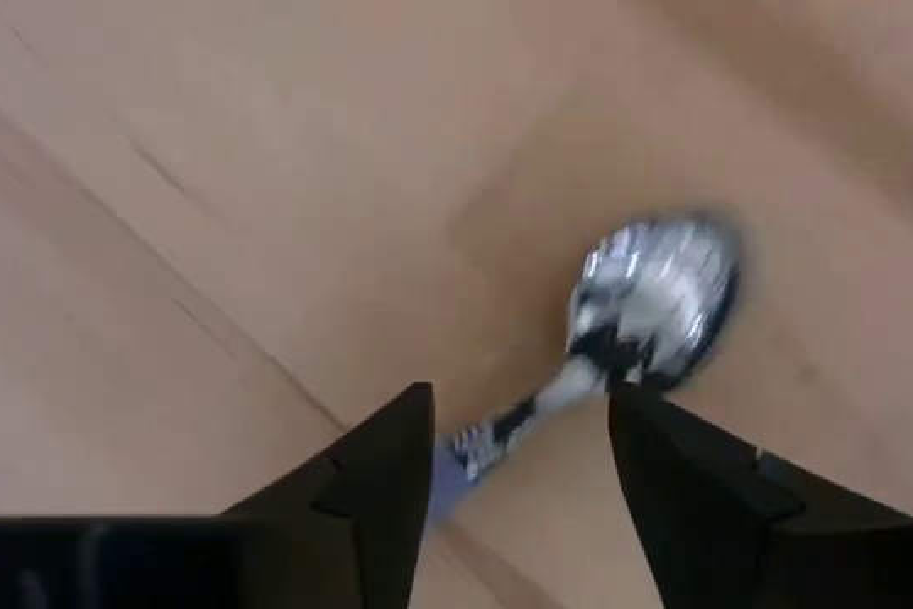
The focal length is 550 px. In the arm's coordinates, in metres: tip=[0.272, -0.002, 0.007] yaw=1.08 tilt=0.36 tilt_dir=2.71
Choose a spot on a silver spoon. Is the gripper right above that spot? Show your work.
Silver spoon: pixel (626, 347)
Where the gripper would land: (523, 386)
Error right in the image ≈ 0.022 m
Error up in the image ≈ 0.010 m
Image right, in the arm's axes = (cos(yaw), sin(yaw)) = (cos(1.08), sin(1.08)) = (0.471, 0.882)
Image up, in the arm's axes = (-sin(yaw), cos(yaw)) = (-0.882, 0.471)
Move = error right · image right + error up · image up = 0.022 · (0.471, 0.882) + 0.010 · (-0.882, 0.471) = (0.002, 0.024) m
New position = tip + move = (0.272, -0.002) + (0.002, 0.024) = (0.274, 0.022) m
Length of the move = √(0.002² + 0.024²) = 0.024 m
Lined up (within 0.02 m)? 0.024 ≥ 0.02, so no
